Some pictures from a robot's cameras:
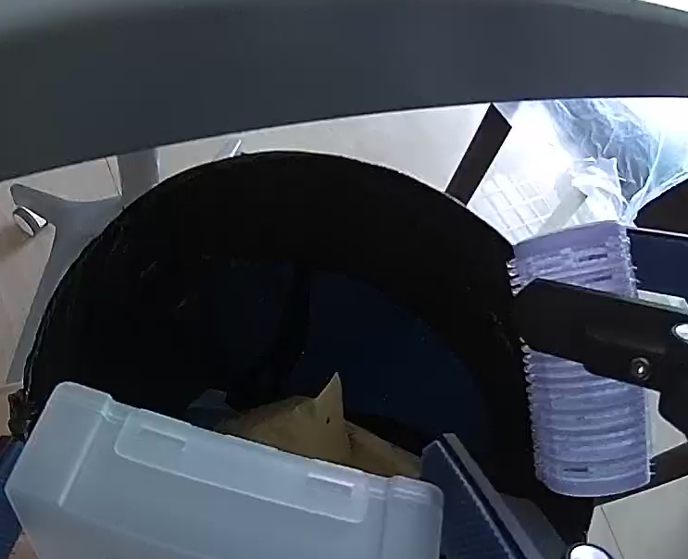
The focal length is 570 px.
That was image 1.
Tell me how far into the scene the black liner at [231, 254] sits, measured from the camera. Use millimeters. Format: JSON {"result_mm": 270}
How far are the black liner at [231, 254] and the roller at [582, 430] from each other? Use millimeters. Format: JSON {"result_mm": 186}
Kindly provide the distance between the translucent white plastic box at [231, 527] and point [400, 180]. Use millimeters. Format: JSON {"result_mm": 186}
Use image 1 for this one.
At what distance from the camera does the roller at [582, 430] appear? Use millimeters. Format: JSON {"result_mm": 132}
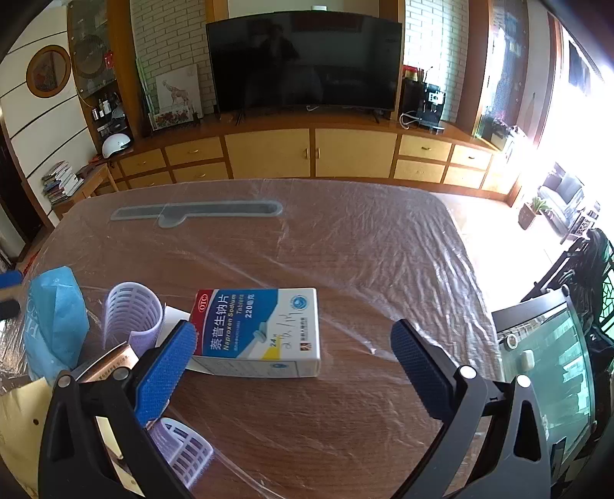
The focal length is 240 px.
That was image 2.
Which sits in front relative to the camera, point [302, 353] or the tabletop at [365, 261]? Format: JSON {"result": "point [302, 353]"}
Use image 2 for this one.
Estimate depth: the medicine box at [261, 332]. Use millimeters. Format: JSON {"result_mm": 134}
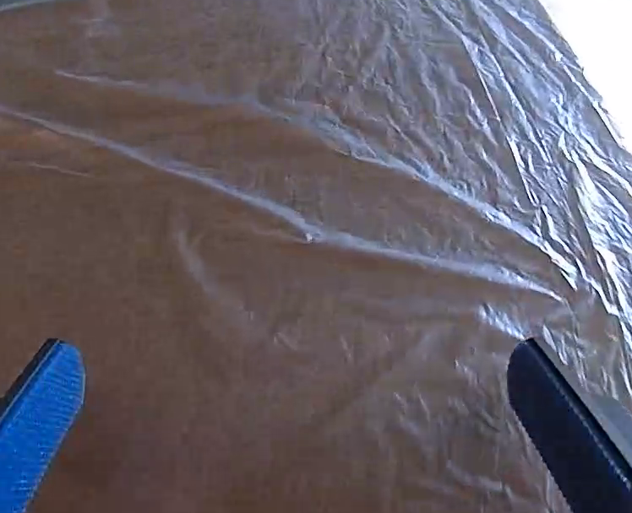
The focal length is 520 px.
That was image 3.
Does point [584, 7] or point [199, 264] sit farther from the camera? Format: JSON {"result": "point [584, 7]"}
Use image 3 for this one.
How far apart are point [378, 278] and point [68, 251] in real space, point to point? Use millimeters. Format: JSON {"result_mm": 87}
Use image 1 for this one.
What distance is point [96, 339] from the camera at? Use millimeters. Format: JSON {"result_mm": 217}
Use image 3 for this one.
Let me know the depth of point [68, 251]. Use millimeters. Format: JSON {"result_mm": 137}
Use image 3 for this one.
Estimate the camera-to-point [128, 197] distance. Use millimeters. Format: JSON {"result_mm": 147}
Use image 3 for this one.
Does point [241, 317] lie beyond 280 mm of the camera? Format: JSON {"result": false}
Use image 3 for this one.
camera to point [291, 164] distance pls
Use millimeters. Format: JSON {"result_mm": 156}
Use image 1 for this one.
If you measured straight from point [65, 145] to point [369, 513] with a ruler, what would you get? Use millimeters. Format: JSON {"result_mm": 88}
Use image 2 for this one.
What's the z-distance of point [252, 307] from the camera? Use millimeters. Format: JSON {"result_mm": 145}
